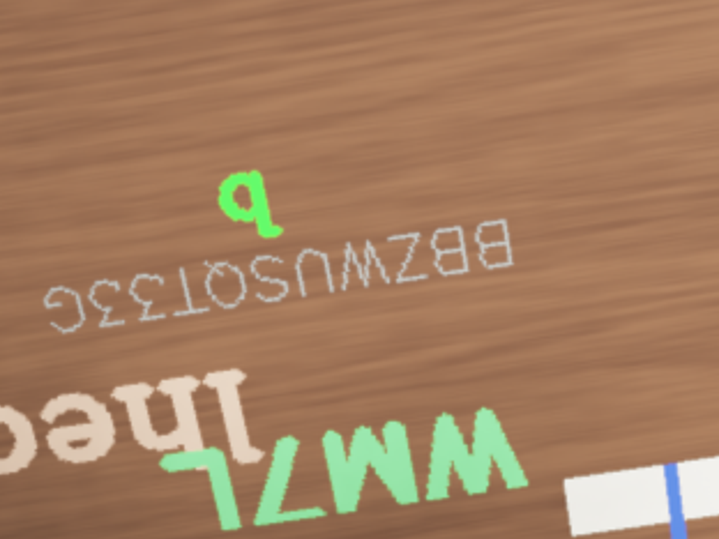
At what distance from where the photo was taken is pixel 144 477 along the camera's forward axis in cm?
27.7

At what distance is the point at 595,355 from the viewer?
261 millimetres

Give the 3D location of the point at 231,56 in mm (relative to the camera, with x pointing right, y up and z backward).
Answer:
(-24, 40, -248)

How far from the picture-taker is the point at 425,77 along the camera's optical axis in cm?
24.6

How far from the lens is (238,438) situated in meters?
0.273

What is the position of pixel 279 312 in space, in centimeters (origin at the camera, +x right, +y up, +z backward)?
(-1.6, -0.8, -26.3)

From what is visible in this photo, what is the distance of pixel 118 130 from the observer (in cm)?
25.4

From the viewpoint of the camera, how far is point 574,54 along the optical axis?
0.795ft

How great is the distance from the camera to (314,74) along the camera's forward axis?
248mm

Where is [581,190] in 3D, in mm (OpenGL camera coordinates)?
(43, 15, -251)

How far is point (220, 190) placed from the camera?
0.256m

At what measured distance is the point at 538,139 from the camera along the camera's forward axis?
24.8 cm
